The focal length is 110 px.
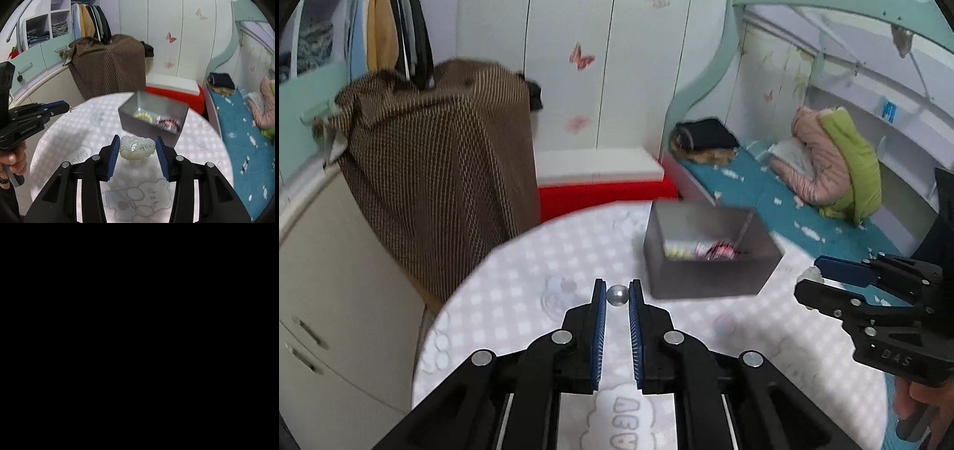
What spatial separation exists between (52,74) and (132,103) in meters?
0.74

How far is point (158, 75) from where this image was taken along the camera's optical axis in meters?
1.27

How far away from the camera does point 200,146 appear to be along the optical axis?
0.719ft

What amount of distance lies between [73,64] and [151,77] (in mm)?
875

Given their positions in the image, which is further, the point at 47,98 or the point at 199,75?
the point at 199,75

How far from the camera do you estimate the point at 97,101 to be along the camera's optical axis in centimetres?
37.3

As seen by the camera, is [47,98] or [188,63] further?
[188,63]

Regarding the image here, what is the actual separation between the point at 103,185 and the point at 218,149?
0.928 ft

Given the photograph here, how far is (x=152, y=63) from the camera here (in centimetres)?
125.5

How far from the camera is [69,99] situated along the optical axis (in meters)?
0.80

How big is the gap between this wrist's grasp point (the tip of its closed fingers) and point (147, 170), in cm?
10.6

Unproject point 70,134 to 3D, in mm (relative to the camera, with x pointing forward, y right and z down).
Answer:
(265, -197, 66)

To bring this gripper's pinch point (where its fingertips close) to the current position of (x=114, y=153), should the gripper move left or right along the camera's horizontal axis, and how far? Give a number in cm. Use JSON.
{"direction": "left", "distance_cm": 2.2}

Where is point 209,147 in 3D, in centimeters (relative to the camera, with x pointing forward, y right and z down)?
(21.3, 18.2, 9.1)

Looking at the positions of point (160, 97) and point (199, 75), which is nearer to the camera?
point (160, 97)

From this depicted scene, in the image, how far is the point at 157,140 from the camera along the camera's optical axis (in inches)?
4.24

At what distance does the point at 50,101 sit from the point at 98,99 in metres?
0.57

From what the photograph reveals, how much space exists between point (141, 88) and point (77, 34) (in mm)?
853

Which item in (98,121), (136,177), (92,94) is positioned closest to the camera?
(136,177)

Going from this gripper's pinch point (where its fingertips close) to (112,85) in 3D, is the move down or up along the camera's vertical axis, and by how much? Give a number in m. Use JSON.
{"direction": "up", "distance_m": 0.213}

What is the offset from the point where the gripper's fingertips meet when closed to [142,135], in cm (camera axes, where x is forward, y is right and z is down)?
(11.1, 1.2, 1.8)

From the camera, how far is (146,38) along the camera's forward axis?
1.05 metres

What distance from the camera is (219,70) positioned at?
93.1cm

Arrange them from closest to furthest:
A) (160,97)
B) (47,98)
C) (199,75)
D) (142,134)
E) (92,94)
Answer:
(142,134)
(160,97)
(47,98)
(92,94)
(199,75)

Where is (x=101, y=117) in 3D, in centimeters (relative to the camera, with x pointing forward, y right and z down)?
(31.3, -11.0, 1.8)

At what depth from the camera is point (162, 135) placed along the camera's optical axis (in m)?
0.20

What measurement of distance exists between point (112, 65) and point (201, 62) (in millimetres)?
1054
